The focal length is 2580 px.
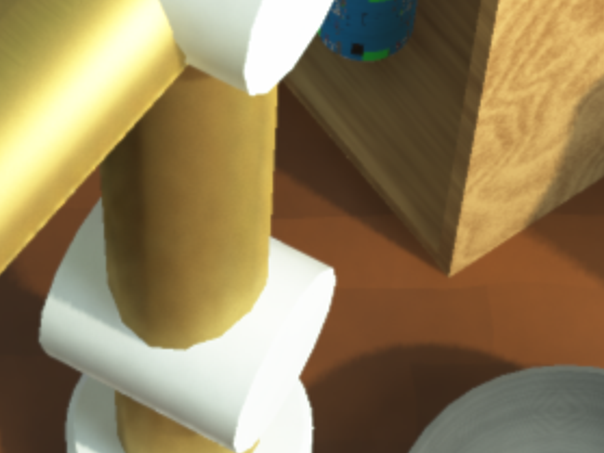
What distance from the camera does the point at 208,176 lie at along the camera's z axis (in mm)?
956

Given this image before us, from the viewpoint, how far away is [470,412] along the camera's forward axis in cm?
122.1

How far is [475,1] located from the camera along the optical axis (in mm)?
1380

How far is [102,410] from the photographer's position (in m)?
1.230

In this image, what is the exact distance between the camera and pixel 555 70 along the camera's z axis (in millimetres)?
1189

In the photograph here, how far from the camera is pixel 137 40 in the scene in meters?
0.835

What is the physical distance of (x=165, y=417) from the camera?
3.753 feet

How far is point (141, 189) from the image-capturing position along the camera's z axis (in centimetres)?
96.9
